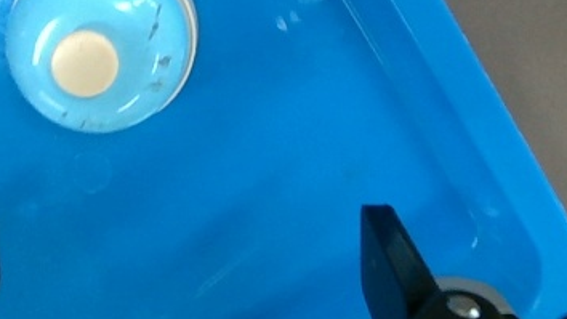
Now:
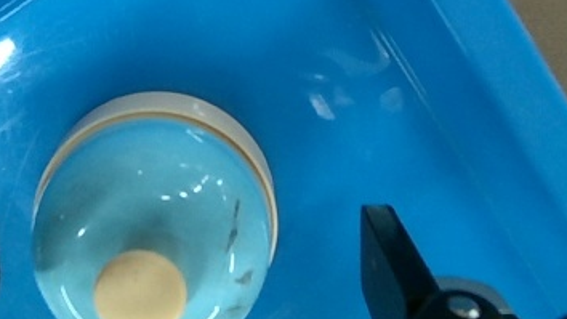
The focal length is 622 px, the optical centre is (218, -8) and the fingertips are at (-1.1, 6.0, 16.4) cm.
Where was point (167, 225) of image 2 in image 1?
[106, 18]
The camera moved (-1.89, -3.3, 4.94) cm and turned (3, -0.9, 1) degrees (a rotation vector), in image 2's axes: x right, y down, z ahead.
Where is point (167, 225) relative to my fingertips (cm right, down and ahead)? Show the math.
In image 1: (106, 18)
Lens distortion: small
Corrected for the turn = (106, 18) rotated by (-3, 0.9, -1) degrees = (116, 52)
Shift in y = 52 - 225 = -173 px
Pixels from centre = 52 - (-8) = 60 px
Depth = (focal length * move down - pixels from centre * move ahead) / shift = (622 * (-3.3) - 60 * 4.94) / (-173) = (-2052.6 - 296.4) / (-173) = -2349 / (-173) = 13.6 cm
Right of the camera = (x - centre x) * depth / focal length = (167 - 218) * 13.6 / 622 = -1.1 cm
Down from the camera = (y - centre y) * depth / focal length = (225 - (-8)) * 13.6 / 622 = 5.1 cm
From the fingertips = (right, down, depth) - fingertips = (-1.1, 5.1, 13.6) - (-1.1, 6.0, 16.4) = (0.0, -0.9, -2.8) cm
Is that point where the fingertips would close? maybe
